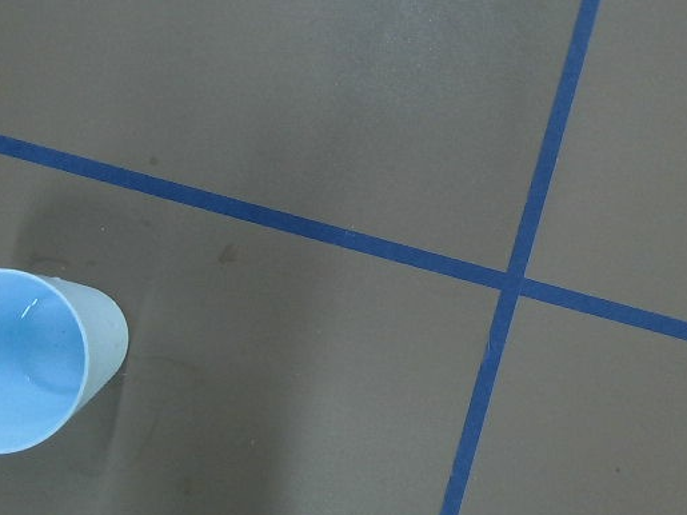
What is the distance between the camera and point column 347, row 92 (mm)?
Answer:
337 mm
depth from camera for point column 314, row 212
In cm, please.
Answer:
33.7 cm
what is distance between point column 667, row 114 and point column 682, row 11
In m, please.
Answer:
0.058 m
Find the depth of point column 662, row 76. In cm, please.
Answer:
34.0 cm
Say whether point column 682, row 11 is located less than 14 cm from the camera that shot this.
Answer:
no
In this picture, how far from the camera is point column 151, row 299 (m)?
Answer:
0.335 m
